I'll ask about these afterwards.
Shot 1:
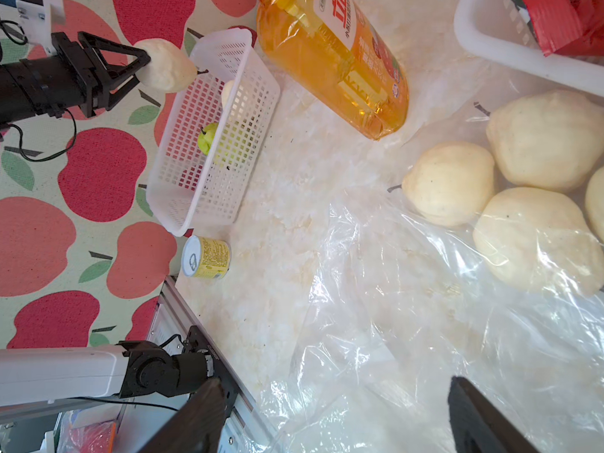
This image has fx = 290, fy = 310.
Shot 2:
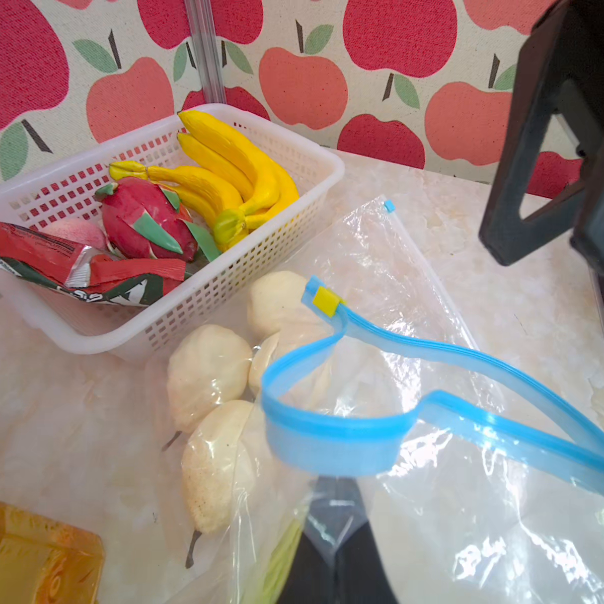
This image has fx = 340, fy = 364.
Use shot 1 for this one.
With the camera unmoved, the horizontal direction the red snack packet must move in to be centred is left.
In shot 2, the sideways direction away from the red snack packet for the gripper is right.
